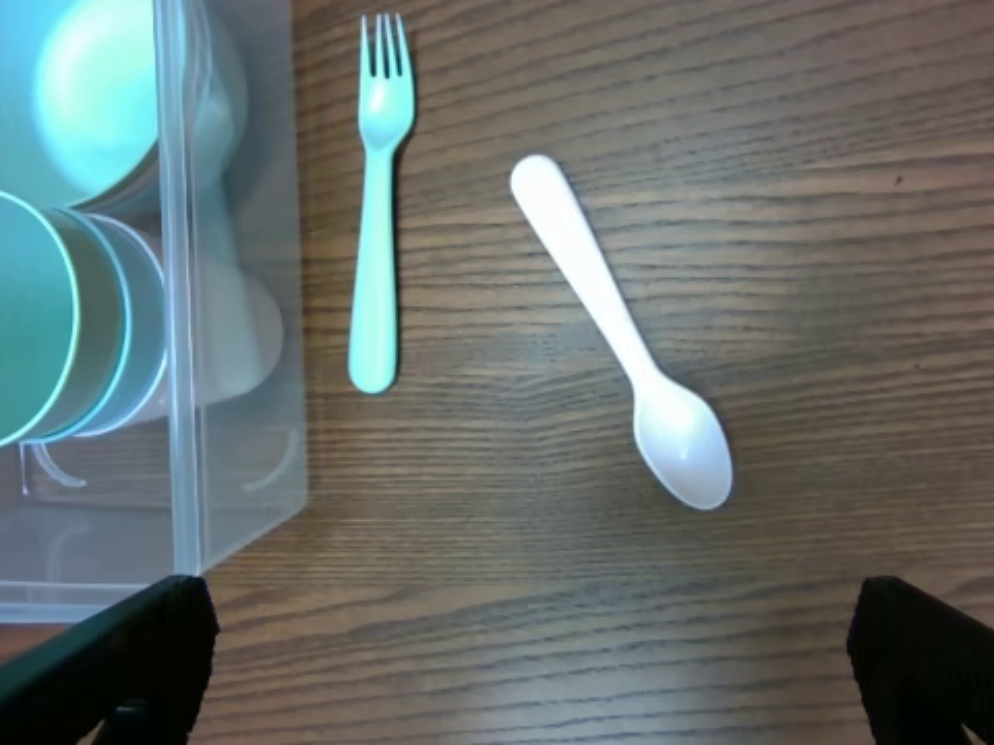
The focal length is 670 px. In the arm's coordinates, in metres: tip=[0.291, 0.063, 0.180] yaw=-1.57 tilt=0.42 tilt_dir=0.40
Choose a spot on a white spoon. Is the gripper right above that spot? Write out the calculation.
White spoon: at (678, 427)
Going straight down, the gripper lands at: (602, 433)
Error right in the picture: about 0.030 m
Error up in the picture: about 0.005 m
Picture right, in the arm's axes = (cos(yaw), sin(yaw)) = (cos(-1.57), sin(-1.57)) = (0.001, -1.000)
Picture up, in the arm's axes = (-sin(yaw), cos(yaw)) = (1.000, 0.001)
Move = error right * picture right + error up * picture up = 0.030 * (0.001, -1.000) + 0.005 * (1.000, 0.001) = (0.005, -0.030) m
Target = tip + move = (0.291, 0.063) + (0.005, -0.030) = (0.296, 0.033) m
Distance to move = sqrt(0.005^2 + (-0.030)^2) = 0.030 m
Lined up (within 0.02 m)? 0.030 >= 0.02, so no
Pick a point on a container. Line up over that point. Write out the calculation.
Container: at (83, 516)
Going straight down, the gripper lands at: (602, 433)
Error right in the picture: about -0.254 m
Error up in the picture: about -0.048 m
Picture right, in the arm's axes = (cos(yaw), sin(yaw)) = (cos(-1.57), sin(-1.57)) = (0.001, -1.000)
Picture up, in the arm's axes = (-sin(yaw), cos(yaw)) = (1.000, 0.001)
Move = error right * picture right + error up * picture up = -0.254 * (0.001, -1.000) + (-0.048) * (1.000, 0.001) = (-0.048, 0.254) m
Target = tip + move = (0.291, 0.063) + (-0.048, 0.254) = (0.243, 0.317) m
Distance to move = sqrt((-0.048)^2 + 0.254^2) = 0.258 m
Lined up before moving (within 0.02 m)? 0.258 >= 0.02, so no
